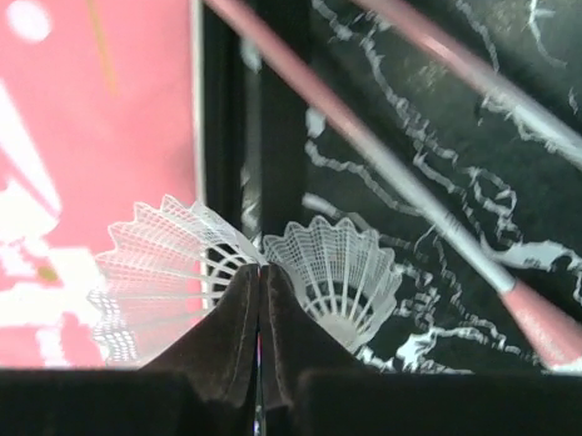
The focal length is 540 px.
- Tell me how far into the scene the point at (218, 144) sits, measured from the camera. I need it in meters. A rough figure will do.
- Depth: 0.21 metres.
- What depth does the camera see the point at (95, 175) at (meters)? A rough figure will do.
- 0.23 metres.
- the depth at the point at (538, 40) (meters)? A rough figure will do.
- Somewhere near 0.18 metres.
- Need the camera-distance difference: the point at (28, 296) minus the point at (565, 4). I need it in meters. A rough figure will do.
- It's 0.12 metres deeper.
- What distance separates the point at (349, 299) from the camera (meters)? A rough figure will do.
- About 0.26 metres.
